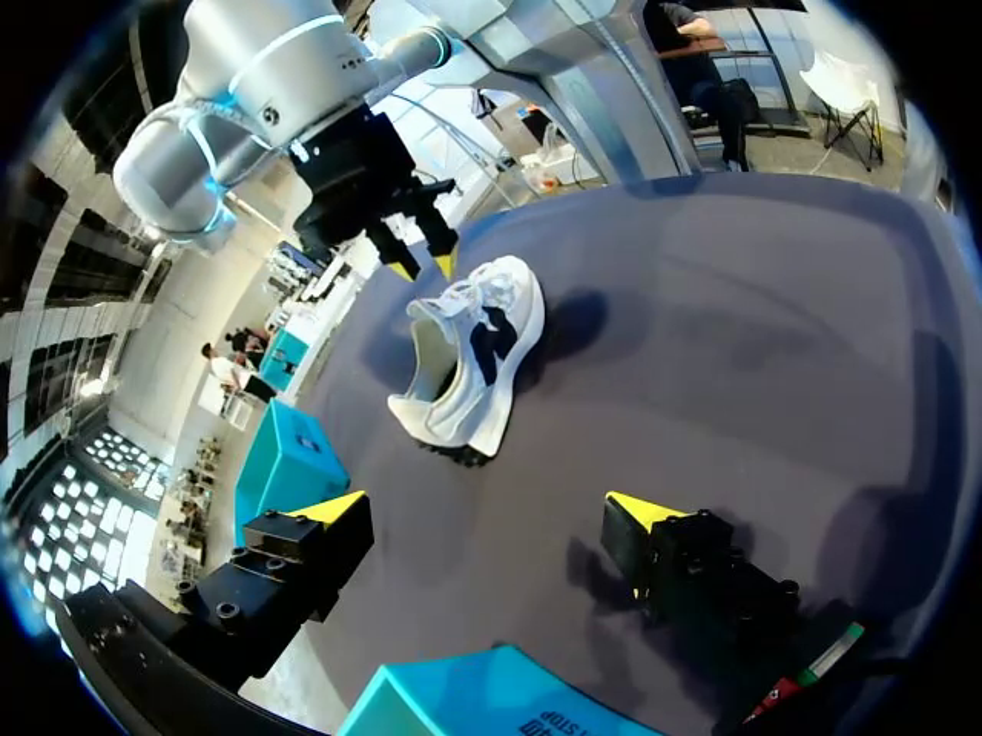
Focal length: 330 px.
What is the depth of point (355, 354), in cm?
80.6
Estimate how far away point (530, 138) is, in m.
2.263
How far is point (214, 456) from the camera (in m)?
5.751
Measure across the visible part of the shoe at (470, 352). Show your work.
True span ≈ 13.1 cm
Opposite edges: (412, 330), (516, 370)
Span in the image = √((516 − 412)² + (370 − 330)²) = 111 px
